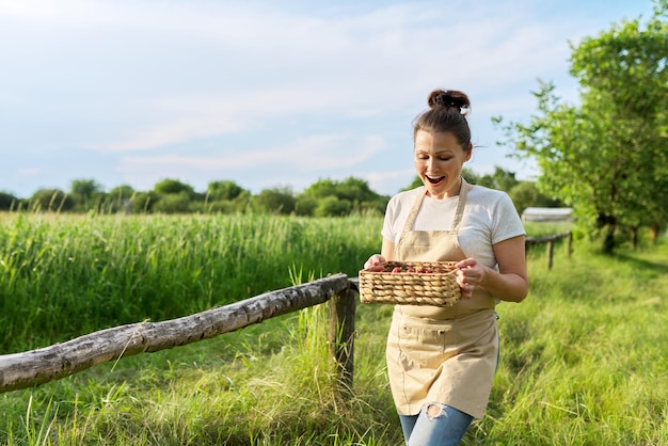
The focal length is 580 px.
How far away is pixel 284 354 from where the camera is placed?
14.1 ft

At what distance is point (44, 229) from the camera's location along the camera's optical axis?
6.81 metres

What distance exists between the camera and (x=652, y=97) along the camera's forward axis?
52.0ft

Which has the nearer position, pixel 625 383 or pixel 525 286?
pixel 525 286

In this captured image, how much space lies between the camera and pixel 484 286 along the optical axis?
7.34 ft

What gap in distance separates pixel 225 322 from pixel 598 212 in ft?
53.1

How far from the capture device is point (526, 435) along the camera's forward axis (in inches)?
138

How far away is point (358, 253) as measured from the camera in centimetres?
1015

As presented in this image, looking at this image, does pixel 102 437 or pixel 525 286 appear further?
pixel 102 437

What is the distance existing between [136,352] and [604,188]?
16.2 meters

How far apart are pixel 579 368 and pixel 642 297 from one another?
18.8 feet

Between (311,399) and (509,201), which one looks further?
(311,399)

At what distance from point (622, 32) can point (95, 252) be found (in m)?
15.7

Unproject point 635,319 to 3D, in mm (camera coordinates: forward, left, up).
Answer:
(7055, -3660, -1173)

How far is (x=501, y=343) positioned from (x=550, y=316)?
4.25 feet

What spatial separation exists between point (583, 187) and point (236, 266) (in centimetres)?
1241

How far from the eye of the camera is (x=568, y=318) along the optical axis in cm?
664

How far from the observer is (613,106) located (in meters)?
16.2

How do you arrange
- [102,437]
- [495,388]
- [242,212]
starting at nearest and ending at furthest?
1. [102,437]
2. [495,388]
3. [242,212]

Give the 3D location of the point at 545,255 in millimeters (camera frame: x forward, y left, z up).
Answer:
(17594, -6414, -985)

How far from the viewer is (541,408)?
152 inches

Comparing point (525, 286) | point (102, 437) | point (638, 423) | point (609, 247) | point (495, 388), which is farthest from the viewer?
point (609, 247)

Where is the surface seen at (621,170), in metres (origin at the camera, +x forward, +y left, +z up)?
(15.93, -7.88, 1.45)
